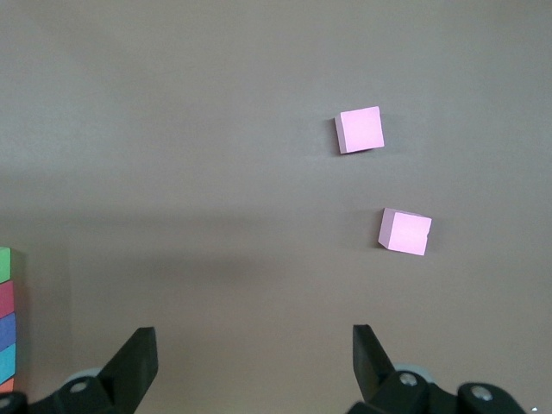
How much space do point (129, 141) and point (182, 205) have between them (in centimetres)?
14.5

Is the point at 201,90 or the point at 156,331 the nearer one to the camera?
the point at 201,90

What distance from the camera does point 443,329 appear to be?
24.05 inches

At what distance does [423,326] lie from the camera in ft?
2.005

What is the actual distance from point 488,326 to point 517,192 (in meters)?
0.249

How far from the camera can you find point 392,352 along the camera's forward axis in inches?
24.31

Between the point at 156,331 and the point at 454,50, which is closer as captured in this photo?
the point at 454,50

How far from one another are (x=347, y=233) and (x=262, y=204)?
0.519ft

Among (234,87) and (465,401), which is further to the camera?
(234,87)

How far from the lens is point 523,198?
22.90 inches

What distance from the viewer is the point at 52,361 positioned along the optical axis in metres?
0.632

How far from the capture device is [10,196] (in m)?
0.597

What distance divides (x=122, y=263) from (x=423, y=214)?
0.548m

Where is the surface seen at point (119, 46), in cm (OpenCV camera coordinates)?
(-27.0, -27.6, 56.3)

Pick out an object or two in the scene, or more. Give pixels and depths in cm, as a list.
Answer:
- green block [5,264]: 59.8 cm

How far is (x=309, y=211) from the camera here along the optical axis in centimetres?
59.0

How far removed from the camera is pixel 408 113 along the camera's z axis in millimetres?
568

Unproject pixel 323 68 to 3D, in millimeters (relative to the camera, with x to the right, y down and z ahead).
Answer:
(77, -236, 562)
